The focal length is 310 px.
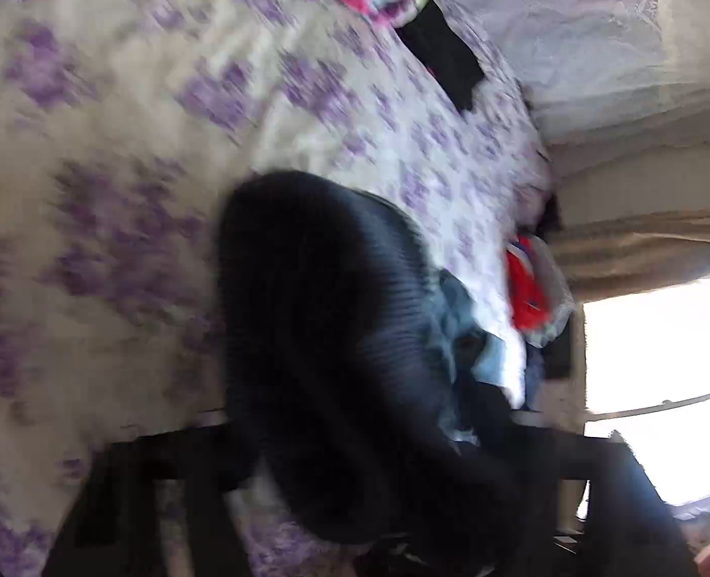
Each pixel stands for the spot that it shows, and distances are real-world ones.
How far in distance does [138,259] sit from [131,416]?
0.06 metres

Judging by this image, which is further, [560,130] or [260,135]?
[560,130]

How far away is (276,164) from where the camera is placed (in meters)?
0.15

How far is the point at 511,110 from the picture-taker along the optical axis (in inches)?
25.79

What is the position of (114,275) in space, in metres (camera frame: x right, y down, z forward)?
(-0.086, -0.004, 0.088)

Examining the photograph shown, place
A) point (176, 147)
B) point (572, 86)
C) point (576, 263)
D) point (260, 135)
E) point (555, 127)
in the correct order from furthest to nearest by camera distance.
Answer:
point (576, 263), point (555, 127), point (572, 86), point (260, 135), point (176, 147)

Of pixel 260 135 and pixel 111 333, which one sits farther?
pixel 260 135

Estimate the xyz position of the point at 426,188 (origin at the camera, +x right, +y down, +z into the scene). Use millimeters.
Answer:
(79, -111, 332)

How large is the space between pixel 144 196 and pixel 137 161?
0.01 meters

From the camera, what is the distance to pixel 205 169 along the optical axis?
12.1cm

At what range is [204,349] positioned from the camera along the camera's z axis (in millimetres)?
116

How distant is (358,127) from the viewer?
0.21 metres

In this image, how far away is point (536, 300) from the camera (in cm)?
68.3

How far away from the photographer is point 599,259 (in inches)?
32.28

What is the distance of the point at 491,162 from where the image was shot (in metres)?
0.67

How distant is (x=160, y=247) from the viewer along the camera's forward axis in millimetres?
105

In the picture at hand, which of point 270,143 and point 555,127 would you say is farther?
point 555,127

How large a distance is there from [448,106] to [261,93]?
423 mm

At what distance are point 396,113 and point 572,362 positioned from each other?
1.11m

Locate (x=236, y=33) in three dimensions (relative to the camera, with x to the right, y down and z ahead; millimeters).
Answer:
(-72, -147, 127)

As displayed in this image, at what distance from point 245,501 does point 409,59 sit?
0.49 m

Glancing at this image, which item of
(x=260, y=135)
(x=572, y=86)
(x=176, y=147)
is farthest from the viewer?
(x=572, y=86)

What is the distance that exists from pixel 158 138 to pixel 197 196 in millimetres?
32
